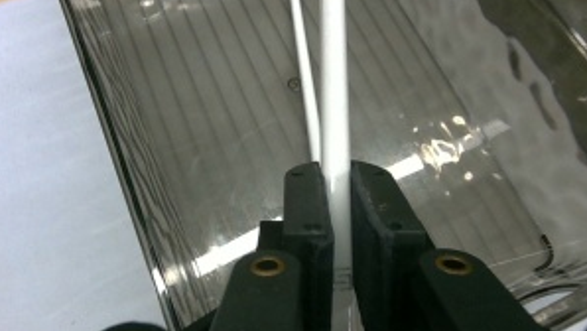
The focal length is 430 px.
[request] What's the distance from my viewpoint to point column 6, row 91? Roughly is fine.
[reply] 0.21 meters
[request] What is the distance between the camera and point column 8, row 101? Roughly is fine.
[reply] 0.21 meters
[request] Where along the depth axis is point column 450, row 166, counting from the camera? Roughly is fine.
[reply] 0.20 meters
[request] Where along the depth axis is point column 574, row 30, counting from the camera? Roughly is fine.
[reply] 0.19 meters
[request] I'd like to know the distance between point column 6, row 91 and point column 574, row 30. Roughly is fine.
[reply] 0.27 meters
[request] Find the distance between point column 176, row 12 and the camera. Roughly is fine.
[reply] 0.23 meters
